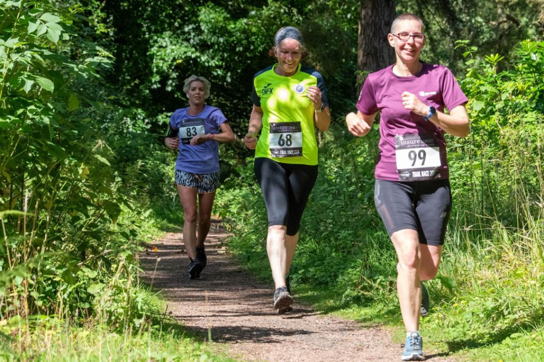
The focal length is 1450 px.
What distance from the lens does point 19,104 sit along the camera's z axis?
8516 millimetres

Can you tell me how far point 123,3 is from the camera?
170ft

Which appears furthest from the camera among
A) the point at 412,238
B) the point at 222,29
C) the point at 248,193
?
the point at 222,29

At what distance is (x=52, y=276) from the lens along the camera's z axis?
814 cm

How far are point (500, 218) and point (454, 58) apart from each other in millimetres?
31409

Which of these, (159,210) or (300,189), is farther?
(159,210)

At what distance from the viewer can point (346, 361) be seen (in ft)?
29.3

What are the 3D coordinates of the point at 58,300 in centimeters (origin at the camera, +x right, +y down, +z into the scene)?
(-126, 71, 859)

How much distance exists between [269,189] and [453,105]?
10.8 feet

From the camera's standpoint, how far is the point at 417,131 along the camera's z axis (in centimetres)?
912

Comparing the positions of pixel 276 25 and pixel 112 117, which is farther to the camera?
pixel 276 25

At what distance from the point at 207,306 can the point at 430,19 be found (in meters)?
24.2

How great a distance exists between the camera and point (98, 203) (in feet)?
33.1

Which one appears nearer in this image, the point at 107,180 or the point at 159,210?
the point at 107,180

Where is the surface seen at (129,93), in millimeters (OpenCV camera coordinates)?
(-5013, -3097, 51219)

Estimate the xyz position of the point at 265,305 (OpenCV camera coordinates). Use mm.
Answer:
(-58, 1138, 13266)

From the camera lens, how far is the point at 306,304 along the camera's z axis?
43.2 ft

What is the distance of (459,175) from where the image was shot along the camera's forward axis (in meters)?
14.1

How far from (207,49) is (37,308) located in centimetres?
4277

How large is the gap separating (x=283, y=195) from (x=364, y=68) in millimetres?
14887

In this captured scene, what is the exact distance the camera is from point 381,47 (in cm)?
2623

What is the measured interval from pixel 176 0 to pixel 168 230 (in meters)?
21.8

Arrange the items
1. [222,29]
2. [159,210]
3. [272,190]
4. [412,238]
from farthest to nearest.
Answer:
[222,29]
[159,210]
[272,190]
[412,238]
